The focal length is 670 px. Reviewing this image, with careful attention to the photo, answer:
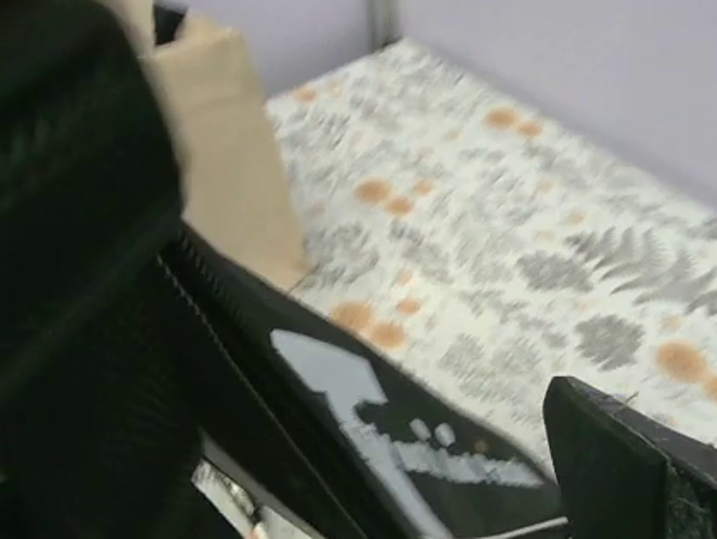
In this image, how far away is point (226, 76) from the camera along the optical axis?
0.495 metres

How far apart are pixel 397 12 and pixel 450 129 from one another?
0.857 feet

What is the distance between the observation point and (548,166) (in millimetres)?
753

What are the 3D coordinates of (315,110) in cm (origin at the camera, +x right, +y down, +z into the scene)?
(-5.5, -20.3, 87.4)

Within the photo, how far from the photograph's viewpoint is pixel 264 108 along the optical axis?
52.4 cm

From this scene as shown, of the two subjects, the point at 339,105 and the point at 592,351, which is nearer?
the point at 592,351

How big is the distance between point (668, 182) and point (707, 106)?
0.097m

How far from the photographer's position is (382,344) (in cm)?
59.3

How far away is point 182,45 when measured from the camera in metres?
0.474

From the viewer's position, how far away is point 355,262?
26.40 inches

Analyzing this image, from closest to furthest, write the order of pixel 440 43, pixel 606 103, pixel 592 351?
pixel 592 351 → pixel 606 103 → pixel 440 43

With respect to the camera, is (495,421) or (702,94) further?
(702,94)

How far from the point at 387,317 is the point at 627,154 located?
351 millimetres

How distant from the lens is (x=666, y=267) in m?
0.633

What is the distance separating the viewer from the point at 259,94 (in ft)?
1.686

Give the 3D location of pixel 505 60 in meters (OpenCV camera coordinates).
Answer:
(0.183, -0.259, 0.846)

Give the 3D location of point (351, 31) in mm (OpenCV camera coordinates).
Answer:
(-10, -342, 988)

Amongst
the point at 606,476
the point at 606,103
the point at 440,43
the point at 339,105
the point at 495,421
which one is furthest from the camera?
the point at 440,43

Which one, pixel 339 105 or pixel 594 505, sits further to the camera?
pixel 339 105

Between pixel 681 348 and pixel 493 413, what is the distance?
0.178 meters

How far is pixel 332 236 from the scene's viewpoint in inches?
27.56

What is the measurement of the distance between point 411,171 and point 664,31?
11.28 inches

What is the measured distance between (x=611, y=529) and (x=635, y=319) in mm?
528
